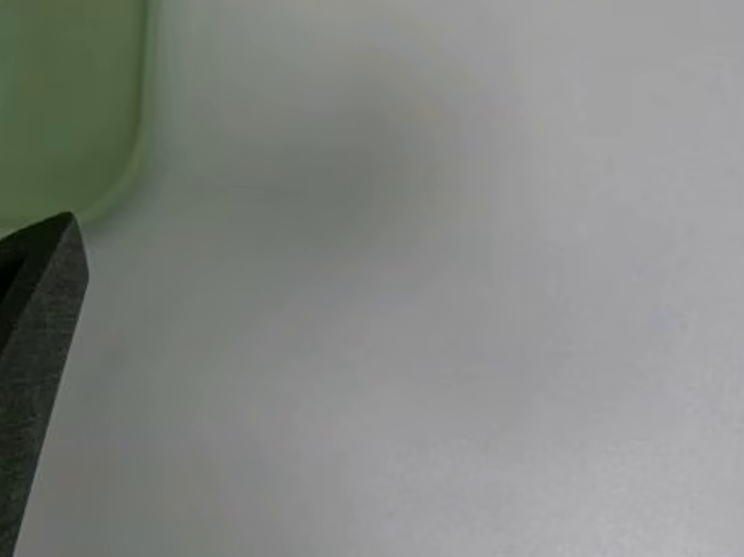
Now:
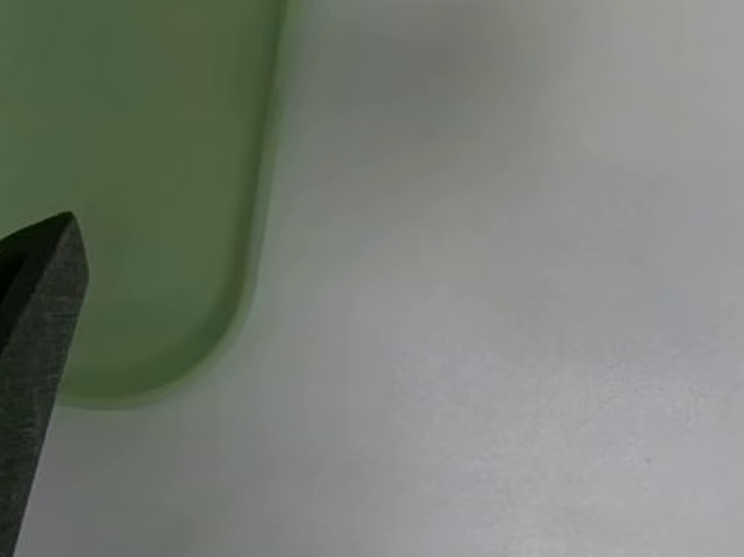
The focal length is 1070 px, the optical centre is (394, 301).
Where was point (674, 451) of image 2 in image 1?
[532, 245]
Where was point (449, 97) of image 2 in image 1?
out of view
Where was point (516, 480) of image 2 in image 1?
[398, 284]
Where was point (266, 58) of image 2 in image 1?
out of view
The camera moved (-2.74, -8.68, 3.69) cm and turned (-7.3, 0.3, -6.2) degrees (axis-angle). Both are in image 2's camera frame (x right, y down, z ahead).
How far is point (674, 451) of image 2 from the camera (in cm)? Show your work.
In image 1: (532, 245)
Lens distortion: small
With the camera's turn undone = (532, 245) rotated by (7.3, -0.3, 6.2) degrees = (541, 122)
Disparity in y = 122 − 451 = -329 px
Pixels from centre = 122 − 301 = -179 px
Depth = (focal length × move down − pixels from centre × move ahead) ÷ disparity = (1070 × (-8.68) − (-179) × 3.69) ÷ (-329) = (-9287.6 − (-660.51)) ÷ (-329) = -8627.09 ÷ (-329) = 26.2 cm
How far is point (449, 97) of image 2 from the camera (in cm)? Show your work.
In image 1: out of view, so can't triangulate
Depth ≈ 25.1 cm
